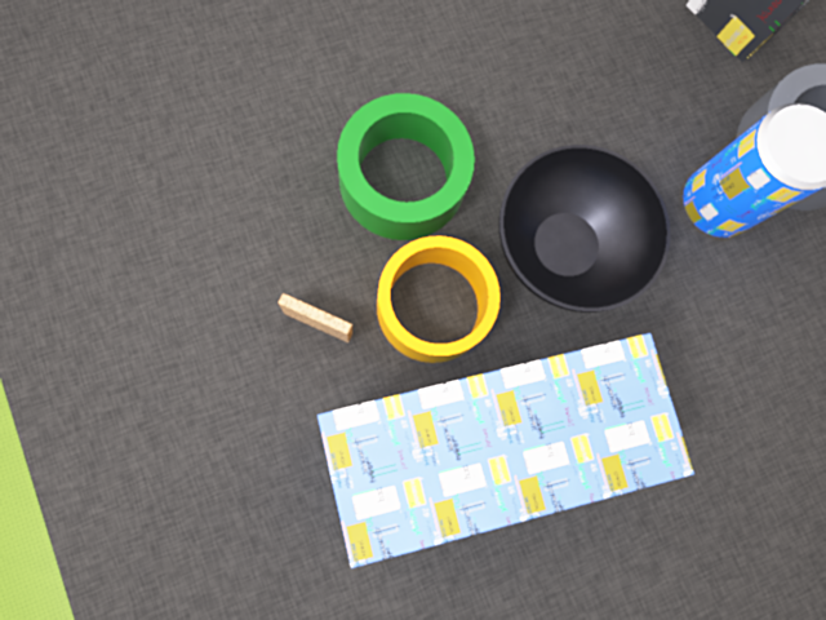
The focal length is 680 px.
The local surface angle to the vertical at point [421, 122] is 1 degree.
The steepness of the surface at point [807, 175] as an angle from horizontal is 2 degrees.
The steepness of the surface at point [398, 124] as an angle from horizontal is 90 degrees.
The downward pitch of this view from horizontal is 78 degrees.
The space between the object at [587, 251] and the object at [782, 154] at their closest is 4 centimetres.
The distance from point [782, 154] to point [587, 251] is 16 centimetres.
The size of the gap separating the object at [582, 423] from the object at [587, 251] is 3 centimetres.
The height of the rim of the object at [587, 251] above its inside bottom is 5 centimetres.
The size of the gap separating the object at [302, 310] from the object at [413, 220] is 8 centimetres.
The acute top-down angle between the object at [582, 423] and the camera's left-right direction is 14 degrees.
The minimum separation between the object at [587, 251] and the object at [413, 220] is 3 centimetres.
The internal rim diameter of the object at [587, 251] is 13 centimetres.
